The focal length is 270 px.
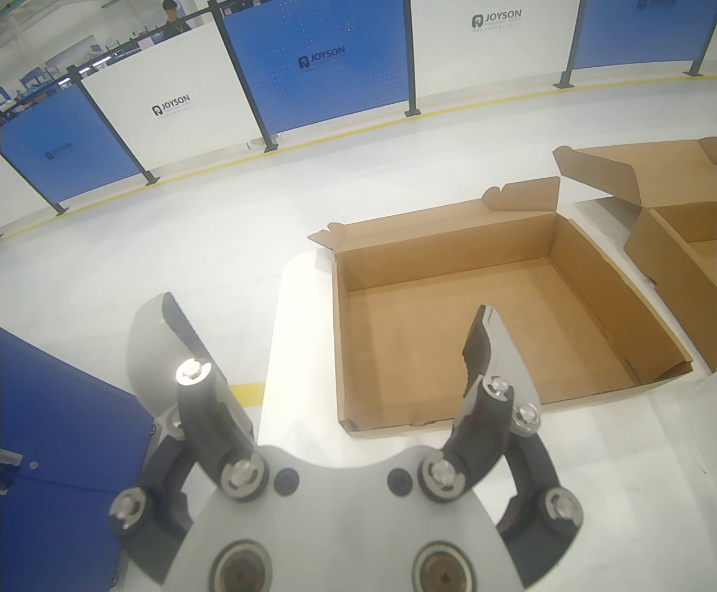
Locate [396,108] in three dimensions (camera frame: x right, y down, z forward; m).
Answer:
(0.495, -1.869, 2.620)

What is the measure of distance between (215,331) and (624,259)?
1521 millimetres

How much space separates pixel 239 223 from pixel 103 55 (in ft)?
6.792

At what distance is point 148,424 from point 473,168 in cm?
232.7

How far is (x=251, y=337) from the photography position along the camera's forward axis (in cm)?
132.9

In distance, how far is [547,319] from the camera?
1.059ft

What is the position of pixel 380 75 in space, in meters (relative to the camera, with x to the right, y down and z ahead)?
(0.301, -1.990, 2.344)

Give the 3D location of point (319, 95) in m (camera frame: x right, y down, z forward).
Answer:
(-0.263, -1.895, 2.469)

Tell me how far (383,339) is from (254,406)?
0.967m

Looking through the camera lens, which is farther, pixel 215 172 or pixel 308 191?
pixel 215 172

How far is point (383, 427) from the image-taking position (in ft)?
0.922

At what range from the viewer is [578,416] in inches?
9.99

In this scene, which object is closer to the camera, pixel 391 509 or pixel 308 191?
pixel 391 509

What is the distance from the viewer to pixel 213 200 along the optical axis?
234.9 cm

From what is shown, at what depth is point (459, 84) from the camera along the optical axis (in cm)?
241.7

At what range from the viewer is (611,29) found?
6.360 feet

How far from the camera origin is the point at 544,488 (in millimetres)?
63

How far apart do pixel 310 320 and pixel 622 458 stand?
37.5 cm

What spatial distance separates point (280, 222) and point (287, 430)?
5.835 ft

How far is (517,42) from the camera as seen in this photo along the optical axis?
2115mm

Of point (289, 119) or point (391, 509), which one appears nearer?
point (391, 509)

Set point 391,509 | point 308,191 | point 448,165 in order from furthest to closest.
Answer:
point 308,191 → point 448,165 → point 391,509

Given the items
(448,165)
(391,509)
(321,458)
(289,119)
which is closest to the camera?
(391,509)
